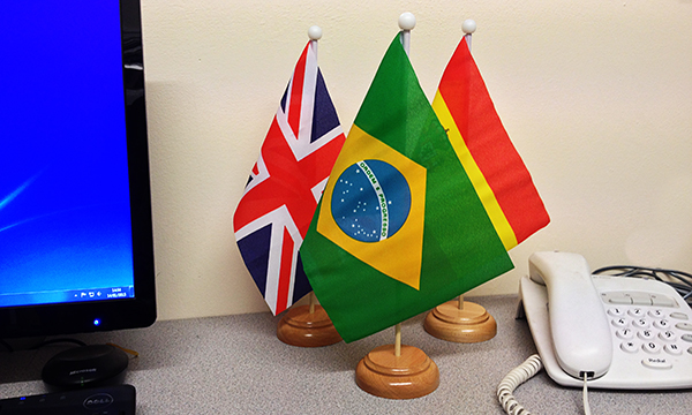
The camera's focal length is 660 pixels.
The breadth of the wooden flag stand near <397, 359> is about six centimetres.
The distance from the wooden flag stand near <397, 359> to the british flag near <288, 185> is twenty-two centimetres.
Of the wooden flag stand near <397, 359> and the british flag near <288, 185>, nearest the camera position is the wooden flag stand.
Of the two objects, the brazilian flag near <397, 213> and the wooden flag stand near <397, 359>, the larger is the wooden flag stand.
The true width of the brazilian flag near <397, 213> is fifteen centimetres.
A straight line from the black electronic device near <85, 368> to the brazilian flag near <397, 213> would be thirty-two centimetres long.
